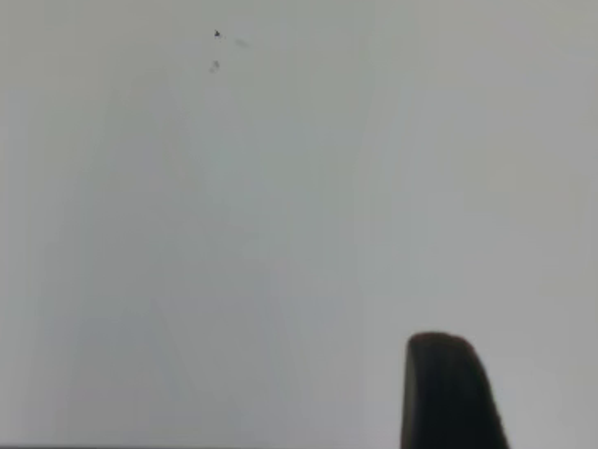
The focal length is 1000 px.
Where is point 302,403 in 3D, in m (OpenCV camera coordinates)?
(0.001, 0.085, 0.483)

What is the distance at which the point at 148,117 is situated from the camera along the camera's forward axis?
1.779 ft

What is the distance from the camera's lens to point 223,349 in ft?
1.614

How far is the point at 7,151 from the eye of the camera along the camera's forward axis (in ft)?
1.742

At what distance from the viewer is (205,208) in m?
0.522

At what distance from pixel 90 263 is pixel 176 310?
2.00 inches

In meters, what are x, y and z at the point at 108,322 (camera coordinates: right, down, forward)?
(-0.094, 0.048, 0.496)

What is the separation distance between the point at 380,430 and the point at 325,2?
24.6 cm

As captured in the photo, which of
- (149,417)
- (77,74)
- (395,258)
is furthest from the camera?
(77,74)

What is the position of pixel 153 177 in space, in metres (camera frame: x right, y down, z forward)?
(-0.077, -0.025, 0.527)

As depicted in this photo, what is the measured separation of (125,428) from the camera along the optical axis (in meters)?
0.476

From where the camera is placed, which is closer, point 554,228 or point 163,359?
point 163,359

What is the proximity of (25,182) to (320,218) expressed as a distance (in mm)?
156

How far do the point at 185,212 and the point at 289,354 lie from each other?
9.3 centimetres

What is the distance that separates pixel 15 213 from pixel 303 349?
0.542 feet

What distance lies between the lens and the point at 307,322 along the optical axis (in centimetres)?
49.9

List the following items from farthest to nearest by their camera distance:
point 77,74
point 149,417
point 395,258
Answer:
1. point 77,74
2. point 395,258
3. point 149,417

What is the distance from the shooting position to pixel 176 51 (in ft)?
1.835

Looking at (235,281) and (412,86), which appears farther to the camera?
(412,86)

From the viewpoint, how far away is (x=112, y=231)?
51.5 centimetres

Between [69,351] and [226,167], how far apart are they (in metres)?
0.125

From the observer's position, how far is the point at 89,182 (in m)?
0.525

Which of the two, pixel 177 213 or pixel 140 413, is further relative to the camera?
pixel 177 213
